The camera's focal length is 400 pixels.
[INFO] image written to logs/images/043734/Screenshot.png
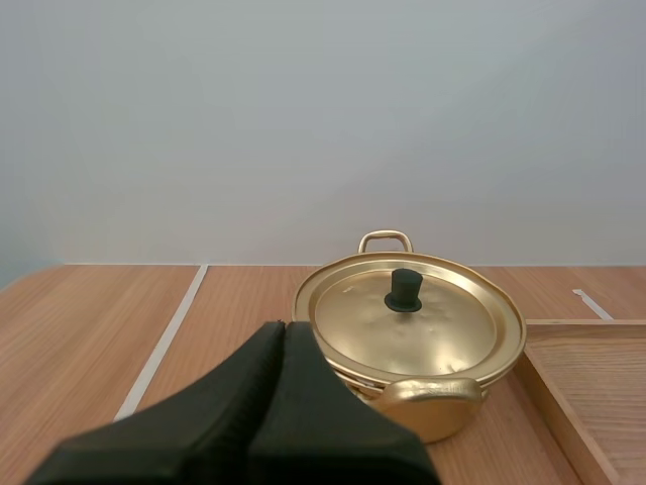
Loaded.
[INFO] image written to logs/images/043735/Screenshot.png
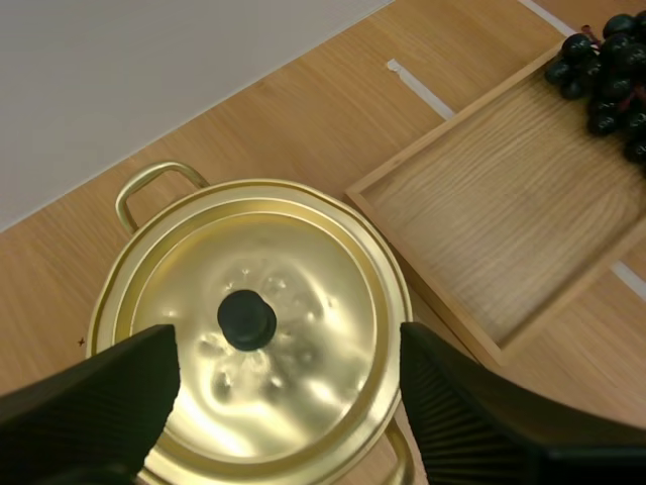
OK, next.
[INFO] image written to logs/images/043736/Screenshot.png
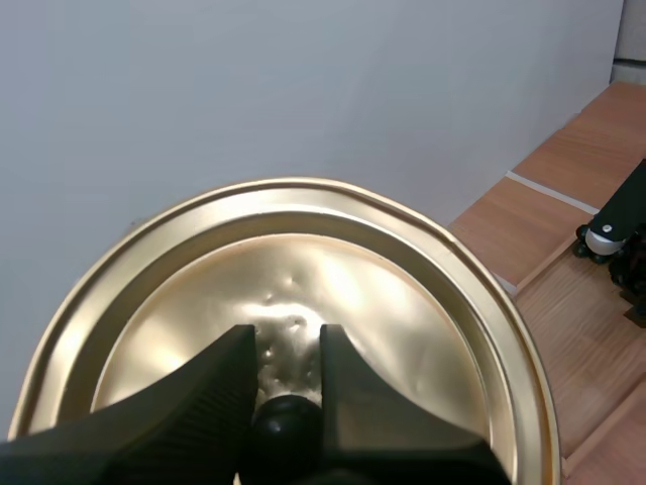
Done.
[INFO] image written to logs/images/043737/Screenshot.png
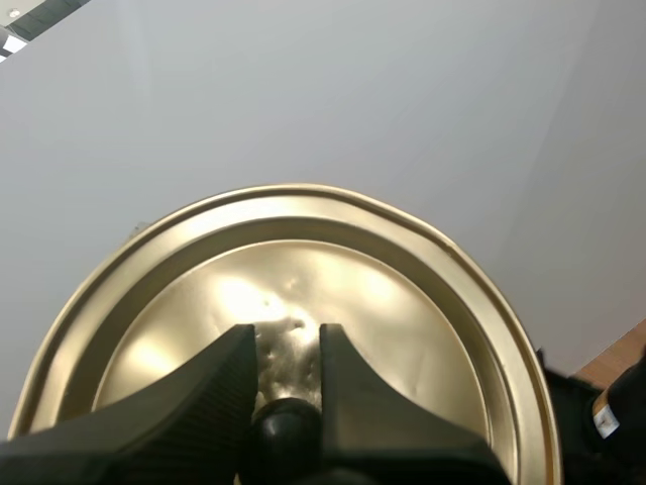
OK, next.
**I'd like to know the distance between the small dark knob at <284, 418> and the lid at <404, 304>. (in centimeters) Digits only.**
6.0

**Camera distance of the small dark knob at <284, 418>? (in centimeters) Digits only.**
11.1

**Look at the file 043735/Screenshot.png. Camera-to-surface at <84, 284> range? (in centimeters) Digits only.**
28.9

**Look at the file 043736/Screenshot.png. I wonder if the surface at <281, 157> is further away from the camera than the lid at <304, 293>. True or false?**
True

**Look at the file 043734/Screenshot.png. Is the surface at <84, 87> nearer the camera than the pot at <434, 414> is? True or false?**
False

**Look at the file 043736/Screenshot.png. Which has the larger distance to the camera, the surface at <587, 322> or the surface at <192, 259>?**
surface at <587, 322>

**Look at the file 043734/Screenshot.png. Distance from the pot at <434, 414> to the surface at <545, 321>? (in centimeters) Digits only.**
20.2

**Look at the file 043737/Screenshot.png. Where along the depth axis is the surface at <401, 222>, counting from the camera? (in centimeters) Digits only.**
14.5

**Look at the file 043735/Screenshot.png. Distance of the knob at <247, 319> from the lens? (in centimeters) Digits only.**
18.1

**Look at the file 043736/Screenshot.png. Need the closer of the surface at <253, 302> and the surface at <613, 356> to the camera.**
surface at <253, 302>

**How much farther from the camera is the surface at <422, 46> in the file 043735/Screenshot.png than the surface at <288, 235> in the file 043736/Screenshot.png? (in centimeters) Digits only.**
21.4

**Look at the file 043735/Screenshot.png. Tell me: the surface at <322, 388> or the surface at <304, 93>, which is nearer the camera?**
surface at <322, 388>

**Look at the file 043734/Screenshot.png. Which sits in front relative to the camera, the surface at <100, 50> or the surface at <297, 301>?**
surface at <297, 301>

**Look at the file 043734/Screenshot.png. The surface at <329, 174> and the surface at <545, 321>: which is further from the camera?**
surface at <329, 174>

